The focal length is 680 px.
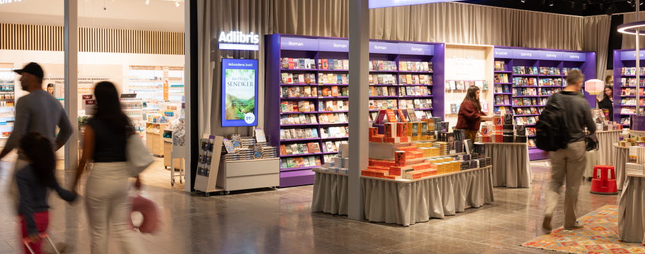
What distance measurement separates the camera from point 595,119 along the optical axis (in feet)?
36.9

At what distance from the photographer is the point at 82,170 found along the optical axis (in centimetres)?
431

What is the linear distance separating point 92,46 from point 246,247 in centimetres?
1424

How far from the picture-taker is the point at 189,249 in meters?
6.38

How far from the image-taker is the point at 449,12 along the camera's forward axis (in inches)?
514

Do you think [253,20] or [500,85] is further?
[500,85]

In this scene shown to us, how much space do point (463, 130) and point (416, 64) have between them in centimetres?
322

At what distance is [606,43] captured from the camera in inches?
613

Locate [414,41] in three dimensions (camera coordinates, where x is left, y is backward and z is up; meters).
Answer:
(-1.71, -12.41, 1.58)

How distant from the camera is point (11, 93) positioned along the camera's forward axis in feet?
59.9

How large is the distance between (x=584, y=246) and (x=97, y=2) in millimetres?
16390

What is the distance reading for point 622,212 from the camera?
625 cm

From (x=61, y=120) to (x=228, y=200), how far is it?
417cm

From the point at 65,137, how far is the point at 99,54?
574 inches

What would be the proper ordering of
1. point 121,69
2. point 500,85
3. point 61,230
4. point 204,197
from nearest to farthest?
point 61,230 → point 204,197 → point 500,85 → point 121,69

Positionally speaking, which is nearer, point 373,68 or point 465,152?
point 465,152

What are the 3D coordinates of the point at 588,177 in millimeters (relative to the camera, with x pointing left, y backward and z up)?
(-4286, -10667, -814)

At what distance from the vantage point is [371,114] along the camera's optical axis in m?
11.7

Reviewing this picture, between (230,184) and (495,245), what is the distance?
4476 millimetres

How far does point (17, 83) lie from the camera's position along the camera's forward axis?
18403 mm

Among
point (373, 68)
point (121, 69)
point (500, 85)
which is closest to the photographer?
point (373, 68)

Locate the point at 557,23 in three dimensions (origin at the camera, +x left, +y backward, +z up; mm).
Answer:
(-5471, -15311, 2394)

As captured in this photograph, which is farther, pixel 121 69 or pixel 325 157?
pixel 121 69
